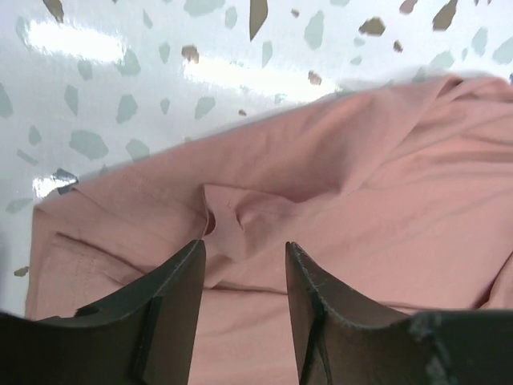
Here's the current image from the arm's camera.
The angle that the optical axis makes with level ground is 66°.
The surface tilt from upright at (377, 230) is 88°.
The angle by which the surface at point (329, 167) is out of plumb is 31°.
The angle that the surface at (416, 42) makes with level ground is 0°.
